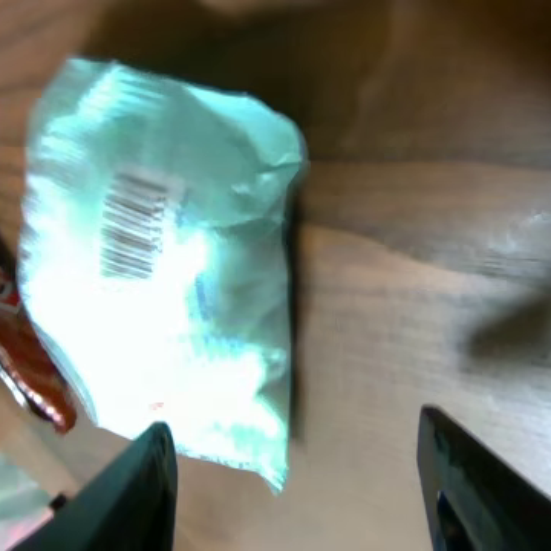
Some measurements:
Operator: What's the span of the barcode at (138,205) along its longest direction?
Robot: 1.9 cm
Operator: How far does the camera sit from the barcode at (138,205)?
Robot: 8.6 cm
Operator: At what distance from the camera does the teal packet at (169,159) appear?
Robot: 8.6 cm
